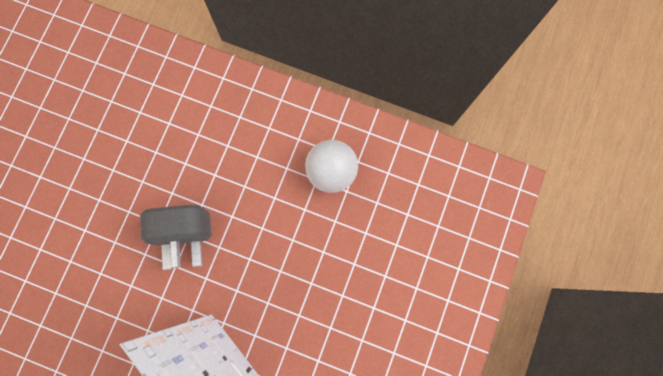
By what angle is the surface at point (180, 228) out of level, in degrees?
0
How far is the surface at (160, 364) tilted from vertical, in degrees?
0
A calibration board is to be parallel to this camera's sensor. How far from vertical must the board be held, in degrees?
80
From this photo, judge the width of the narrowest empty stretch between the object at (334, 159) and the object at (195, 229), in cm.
7.9
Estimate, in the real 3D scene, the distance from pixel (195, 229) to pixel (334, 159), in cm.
10.9
